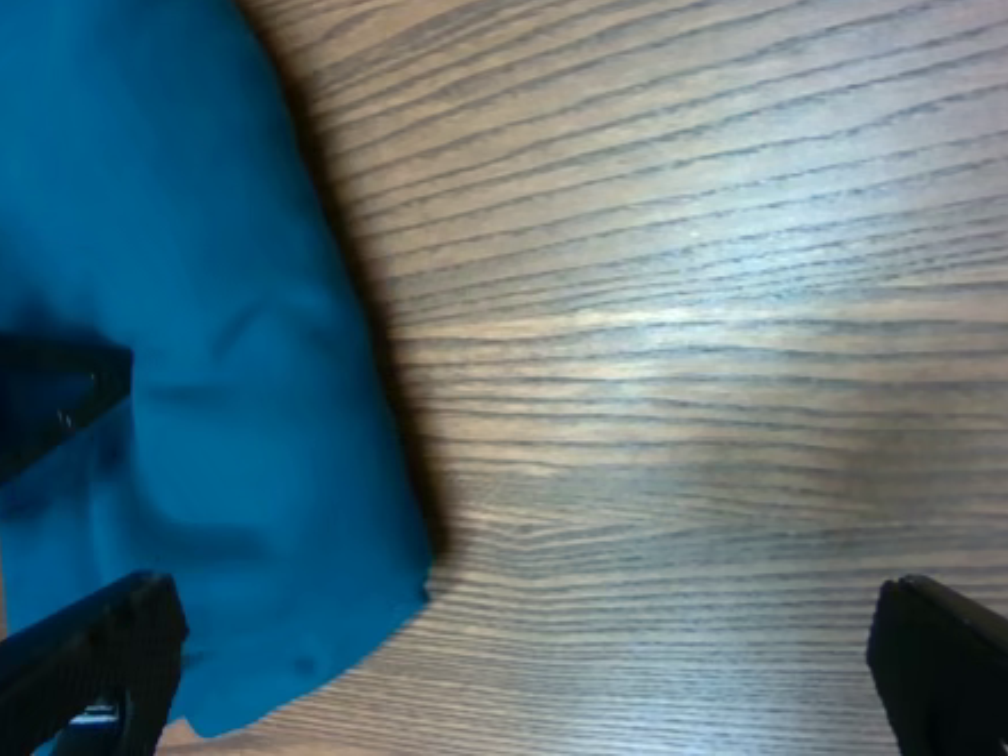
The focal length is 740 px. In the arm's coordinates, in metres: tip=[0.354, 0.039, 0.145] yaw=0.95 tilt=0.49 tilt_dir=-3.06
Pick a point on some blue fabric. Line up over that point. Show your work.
Blue fabric: pixel (108, 220)
Going straight down, the gripper lands at: (685, 423)
Error right in the picture ≈ -0.193 m
Error up in the picture ≈ 0.066 m
Picture right, in the arm's axes = (cos(yaw), sin(yaw)) = (cos(0.95), sin(0.95)) = (0.582, 0.813)
Picture up, in the arm's axes = (-sin(yaw), cos(yaw)) = (-0.813, 0.582)
Move = error right × picture right + error up × picture up = -0.193 × (0.582, 0.813) + 0.066 × (-0.813, 0.582) = (-0.166, -0.118) m
Target = tip + move = (0.354, 0.039) + (-0.166, -0.118) = (0.188, -0.079) m
Distance to move = √((-0.166)² + (-0.118)²) = 0.204 m
Lined up to begin with (within 0.02 m)? 0.204 ≥ 0.02, so no
